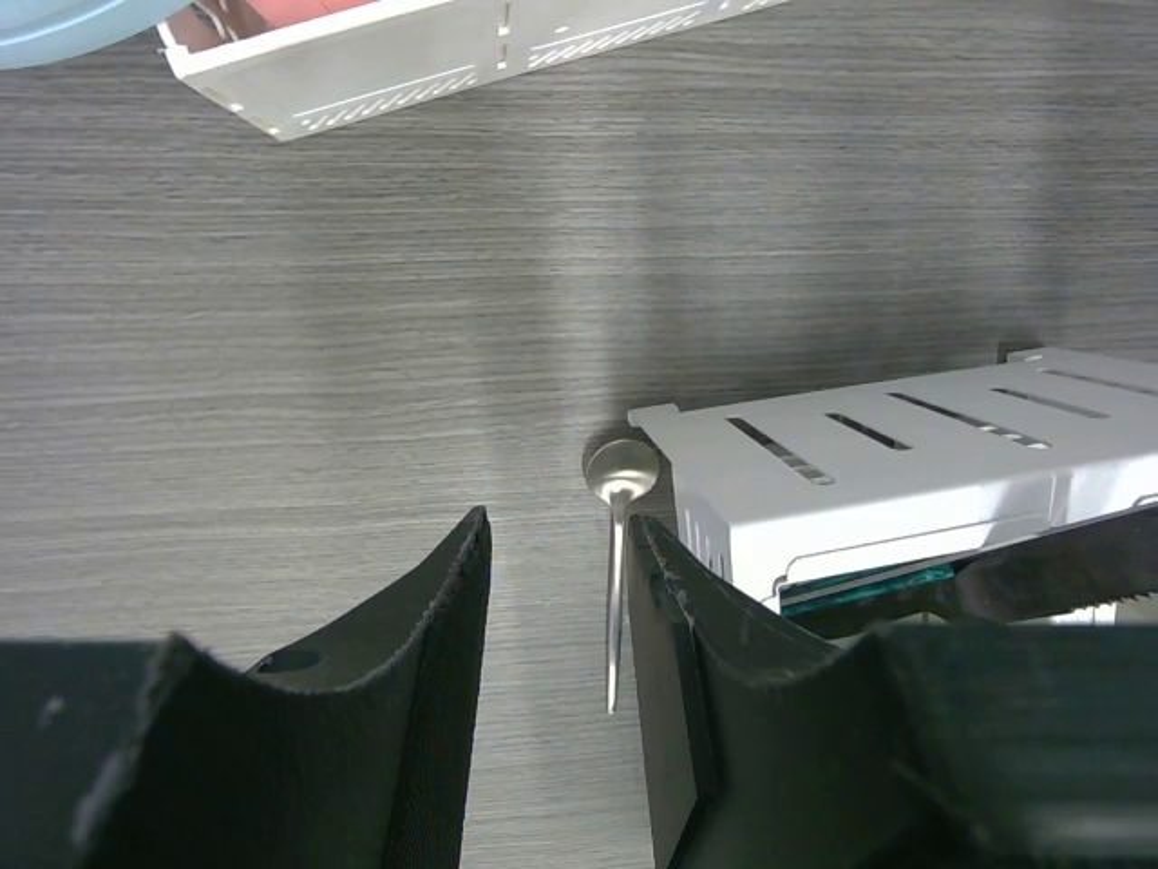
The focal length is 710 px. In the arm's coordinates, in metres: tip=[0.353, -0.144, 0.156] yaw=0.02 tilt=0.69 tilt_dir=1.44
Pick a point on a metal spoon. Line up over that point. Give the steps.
Metal spoon: at (625, 466)
Spot straight below the gripper: (527, 417)
Gap right in the picture ≈ 0.038 m
Gap up in the picture ≈ -0.019 m
Picture right, in the arm's axes = (cos(yaw), sin(yaw)) = (cos(0.02), sin(0.02)) = (1.000, 0.020)
Picture up, in the arm's axes = (-sin(yaw), cos(yaw)) = (-0.020, 1.000)
Move = gap right × picture right + gap up × picture up = 0.038 × (1.000, 0.020) + (-0.019) × (-0.020, 1.000) = (0.038, -0.018) m
New position = tip + move = (0.353, -0.144) + (0.038, -0.018) = (0.391, -0.162) m
Length of the move = √(0.038² + (-0.018)²) = 0.042 m
Lined up before the move (within 0.02 m)? 0.042 ≥ 0.02, so no
